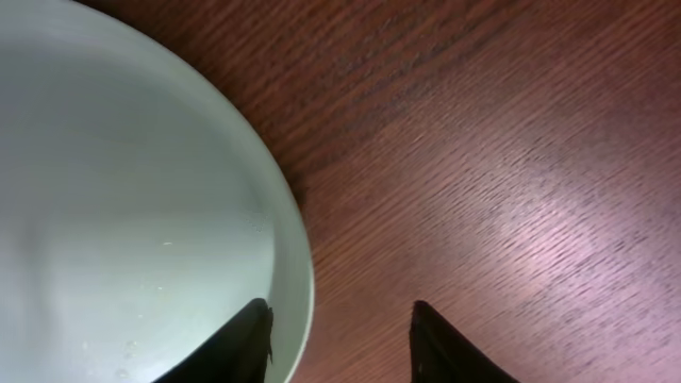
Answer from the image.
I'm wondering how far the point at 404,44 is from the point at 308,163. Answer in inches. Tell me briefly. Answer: Close to 2.1 inches.
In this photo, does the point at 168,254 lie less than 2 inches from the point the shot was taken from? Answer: no
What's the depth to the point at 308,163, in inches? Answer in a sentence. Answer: I'd say 5.0 inches.
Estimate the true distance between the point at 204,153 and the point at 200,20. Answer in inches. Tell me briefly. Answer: approx 1.7 inches
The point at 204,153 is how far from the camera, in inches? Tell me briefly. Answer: Close to 4.9 inches.
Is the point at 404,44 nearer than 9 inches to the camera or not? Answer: yes
